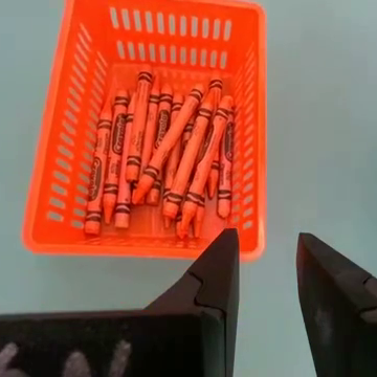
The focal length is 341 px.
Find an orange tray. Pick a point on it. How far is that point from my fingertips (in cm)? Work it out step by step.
Where the fingertips would meet: pixel (271, 249), depth: about 10.9 cm
Orange tray: pixel (66, 136), depth: about 18.4 cm
Ahead = object depth - fingertip depth = 18.4 - 10.9 = 7.5 cm
Right of the fingertips: about -10.5 cm
Down from the fingertips: about -4.8 cm
Distance = sqrt(ahead^2 + right^2 + down^2) = sqrt(7.5^2 + (-10.5)^2 + (-4.8)^2) = 13.8 cm
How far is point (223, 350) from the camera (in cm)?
6.8
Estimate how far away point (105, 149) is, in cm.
21.9
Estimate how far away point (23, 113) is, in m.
0.223
